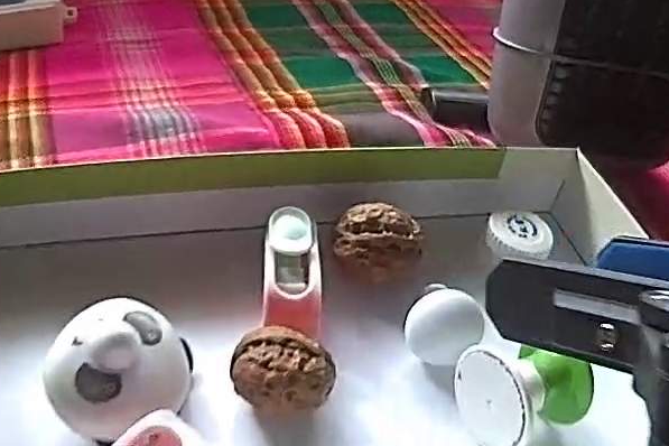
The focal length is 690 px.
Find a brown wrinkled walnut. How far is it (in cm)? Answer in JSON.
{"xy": [280, 369], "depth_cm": 18.9}
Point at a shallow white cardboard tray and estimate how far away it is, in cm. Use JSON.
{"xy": [168, 232], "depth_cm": 25.2}
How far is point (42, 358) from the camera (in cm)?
21.2
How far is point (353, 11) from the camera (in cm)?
42.8
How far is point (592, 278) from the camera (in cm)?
12.6
